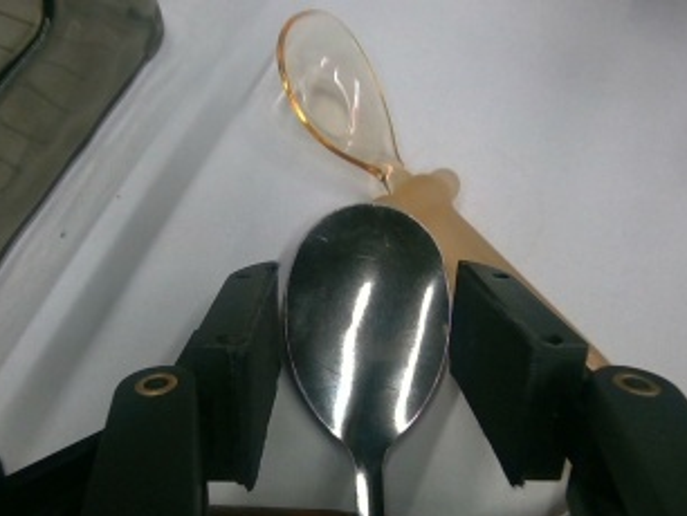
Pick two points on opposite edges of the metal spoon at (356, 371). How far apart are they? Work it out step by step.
Actual span ≈ 2.6 cm
Edges: (295, 371), (441, 371)
Span in the image = 441 - 295 = 146 px
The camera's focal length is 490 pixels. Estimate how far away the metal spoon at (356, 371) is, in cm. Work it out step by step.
Distance = focal length · actual span / span in the image = 490 · 2.6 / 146 = 8.7 cm
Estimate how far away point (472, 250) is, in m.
0.10
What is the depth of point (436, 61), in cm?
14.3
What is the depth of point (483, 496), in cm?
10.2
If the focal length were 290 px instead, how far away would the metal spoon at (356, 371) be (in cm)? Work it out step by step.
Distance = focal length · actual span / span in the image = 290 · 2.6 / 146 = 5.2 cm
